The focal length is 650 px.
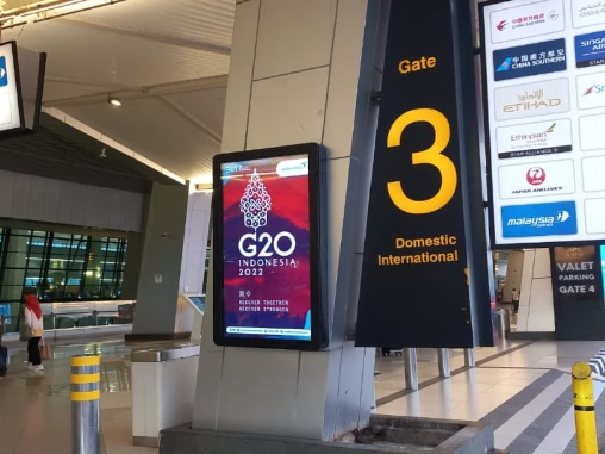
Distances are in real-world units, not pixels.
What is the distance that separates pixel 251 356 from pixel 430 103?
237 centimetres

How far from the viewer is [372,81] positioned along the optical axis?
5.34 m

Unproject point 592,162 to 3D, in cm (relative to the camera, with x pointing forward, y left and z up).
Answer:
(405, -169, 38)

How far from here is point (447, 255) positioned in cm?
465

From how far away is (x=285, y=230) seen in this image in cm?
511

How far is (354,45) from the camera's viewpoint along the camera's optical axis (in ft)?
16.9

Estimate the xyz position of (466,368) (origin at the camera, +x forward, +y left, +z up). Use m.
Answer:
(12.68, -3.07, -2.69)

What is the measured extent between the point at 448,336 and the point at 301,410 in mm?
1244

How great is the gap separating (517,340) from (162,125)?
1267 cm

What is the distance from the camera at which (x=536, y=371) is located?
12147mm

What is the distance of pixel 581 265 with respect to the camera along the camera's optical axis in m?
19.7

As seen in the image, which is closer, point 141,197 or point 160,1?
point 160,1

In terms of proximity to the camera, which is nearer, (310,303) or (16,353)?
(310,303)

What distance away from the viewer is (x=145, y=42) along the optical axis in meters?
9.43

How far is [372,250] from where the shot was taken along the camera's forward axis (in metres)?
4.92

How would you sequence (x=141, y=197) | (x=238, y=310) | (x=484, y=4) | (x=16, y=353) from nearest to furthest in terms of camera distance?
(x=484, y=4) → (x=238, y=310) → (x=16, y=353) → (x=141, y=197)

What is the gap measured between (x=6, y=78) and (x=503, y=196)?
16.2 ft

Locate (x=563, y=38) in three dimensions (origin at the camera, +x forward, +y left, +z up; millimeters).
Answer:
(4193, -1577, 1142)

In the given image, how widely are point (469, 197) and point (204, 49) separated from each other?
6.36 meters

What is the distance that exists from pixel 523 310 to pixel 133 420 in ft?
57.1

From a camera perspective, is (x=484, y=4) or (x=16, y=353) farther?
(x=16, y=353)

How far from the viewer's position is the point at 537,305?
817 inches

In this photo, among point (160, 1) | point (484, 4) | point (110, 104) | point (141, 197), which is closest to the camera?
point (484, 4)
